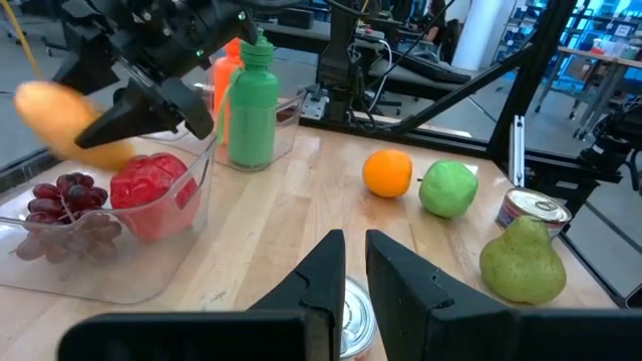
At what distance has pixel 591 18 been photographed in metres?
4.299

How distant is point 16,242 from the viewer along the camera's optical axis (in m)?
0.239

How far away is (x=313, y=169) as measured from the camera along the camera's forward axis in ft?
1.789

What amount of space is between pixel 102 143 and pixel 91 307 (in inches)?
5.51

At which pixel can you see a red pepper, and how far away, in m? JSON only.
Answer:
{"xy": [150, 191], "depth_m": 0.299}

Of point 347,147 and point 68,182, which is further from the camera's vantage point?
point 347,147

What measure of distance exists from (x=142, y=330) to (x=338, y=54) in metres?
0.653

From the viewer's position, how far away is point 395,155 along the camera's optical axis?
47.9 cm

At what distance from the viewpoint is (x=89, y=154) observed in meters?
0.293

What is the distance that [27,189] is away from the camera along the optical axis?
1.255 feet

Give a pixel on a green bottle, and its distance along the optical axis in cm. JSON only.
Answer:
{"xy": [251, 100], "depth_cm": 45.4}

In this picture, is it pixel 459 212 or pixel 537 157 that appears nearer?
pixel 459 212

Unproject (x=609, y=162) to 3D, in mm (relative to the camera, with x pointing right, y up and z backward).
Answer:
(612, 46, -687)

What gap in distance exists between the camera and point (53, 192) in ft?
1.005

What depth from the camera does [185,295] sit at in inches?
11.64

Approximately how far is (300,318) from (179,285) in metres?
0.310

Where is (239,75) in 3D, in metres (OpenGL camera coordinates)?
(-0.117, 0.151, -0.450)

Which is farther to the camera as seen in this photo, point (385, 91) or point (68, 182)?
point (385, 91)

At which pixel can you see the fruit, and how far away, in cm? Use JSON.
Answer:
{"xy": [60, 119], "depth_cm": 27.2}

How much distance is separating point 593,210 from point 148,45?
3181 mm
